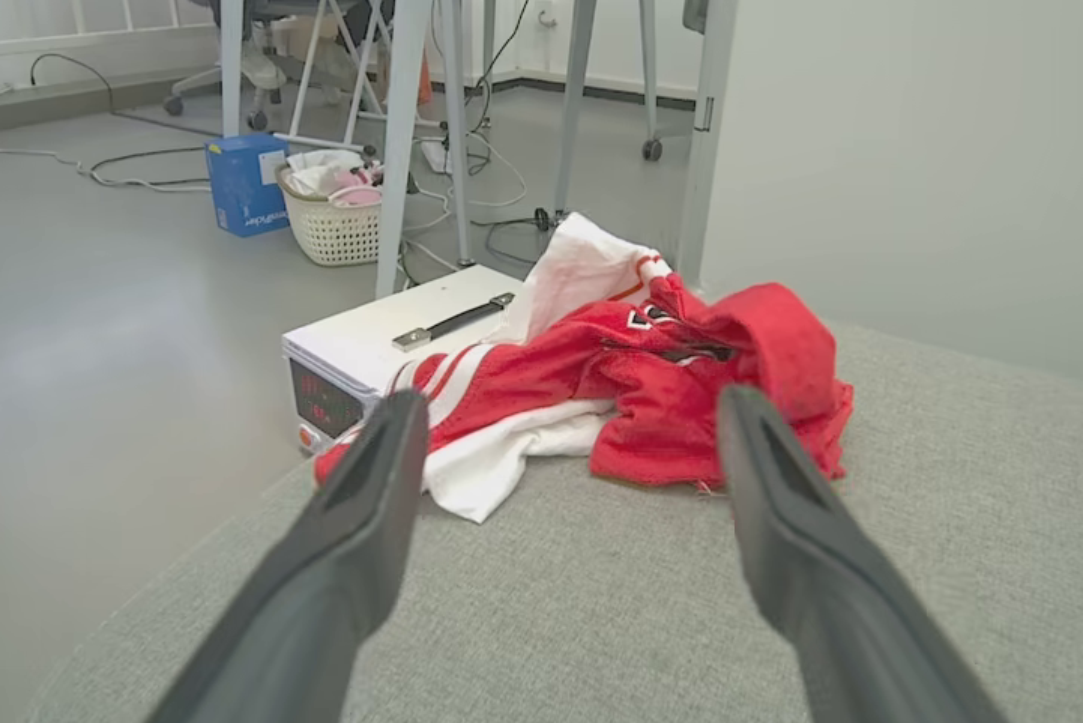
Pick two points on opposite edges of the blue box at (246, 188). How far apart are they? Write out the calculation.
Physical size ≈ 21.0 cm
Edges: (245, 136), (247, 235)
Apparent size = √((247 - 245)² + (235 - 136)²) = 99 px
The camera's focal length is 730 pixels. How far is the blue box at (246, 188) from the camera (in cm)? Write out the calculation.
Depth = focal length · physical size / apparent size = 730 · 21.0 / 99 = 154.8 cm
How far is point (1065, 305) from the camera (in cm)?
63.4
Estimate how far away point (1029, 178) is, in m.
0.611
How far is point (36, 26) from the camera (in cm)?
241.8
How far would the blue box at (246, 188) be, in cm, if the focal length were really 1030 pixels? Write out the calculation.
Depth = focal length · physical size / apparent size = 1030 · 21.0 / 99 = 218.5 cm
